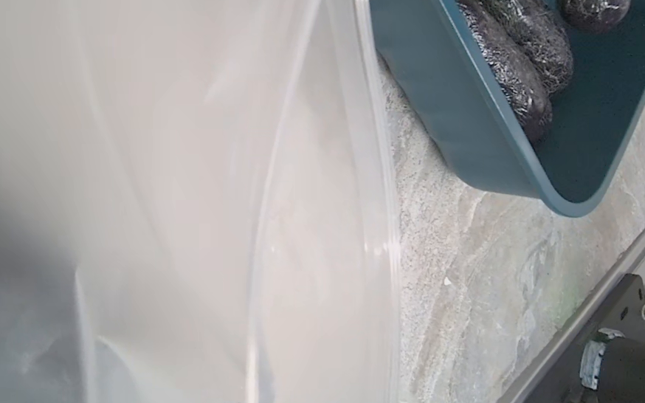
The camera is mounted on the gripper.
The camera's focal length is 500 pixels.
Find the distance between the spot at (x=597, y=196) and the camera. Give it in cm.
31.6
How far from the camera would you say the spot at (x=502, y=296) is (cm)?
38.6
What distance separates the spot at (x=408, y=126) from the camera (cm)?
30.9
